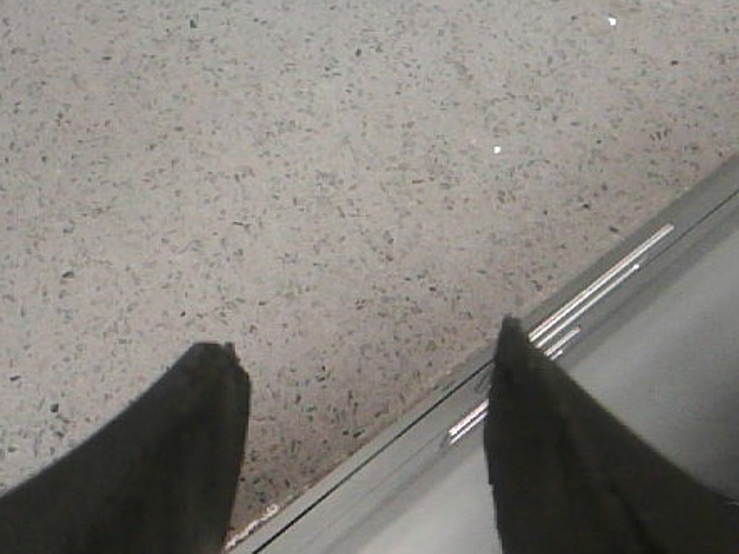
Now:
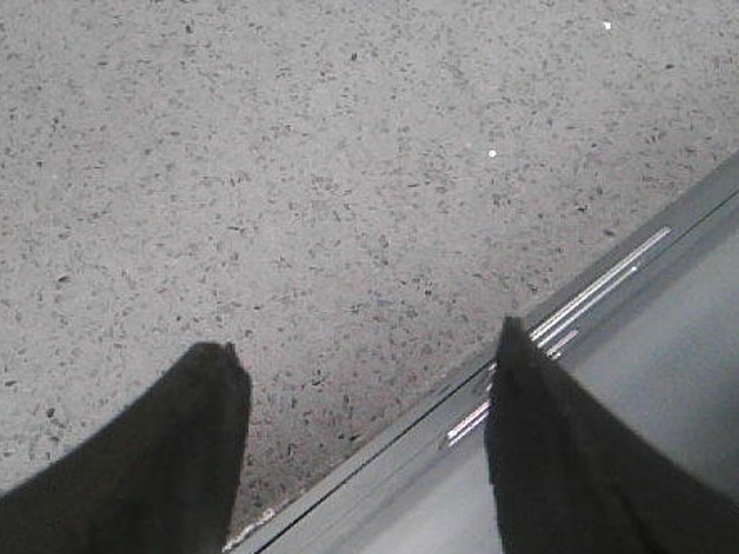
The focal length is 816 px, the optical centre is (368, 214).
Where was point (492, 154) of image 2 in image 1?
[497, 150]
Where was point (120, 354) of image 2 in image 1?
[125, 349]
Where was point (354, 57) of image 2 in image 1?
[358, 52]
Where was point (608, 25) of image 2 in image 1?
[612, 21]
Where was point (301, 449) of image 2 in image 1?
[305, 445]
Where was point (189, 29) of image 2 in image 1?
[193, 23]
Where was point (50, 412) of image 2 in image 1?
[55, 408]
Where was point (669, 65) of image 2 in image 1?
[674, 62]
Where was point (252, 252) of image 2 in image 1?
[257, 248]
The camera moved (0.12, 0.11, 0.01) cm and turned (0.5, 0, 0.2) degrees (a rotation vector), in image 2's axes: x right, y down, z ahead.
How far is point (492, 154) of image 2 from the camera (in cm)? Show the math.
Match in image 1: (497, 150)
Lens distortion: small
Corrected for the turn = (497, 150) rotated by (-0.5, 0, -0.2) degrees = (497, 157)
Parallax in x = 497 - 492 = 5 px, too small to triangulate
Estimated depth ~ 28.4 cm
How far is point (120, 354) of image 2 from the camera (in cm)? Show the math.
Match in image 1: (125, 349)
Lens distortion: small
Corrected for the turn = (125, 349) rotated by (-0.5, 0, -0.2) degrees = (125, 357)
Parallax in x = 125 - 120 = 5 px, too small to triangulate
Estimated depth ~ 25.2 cm
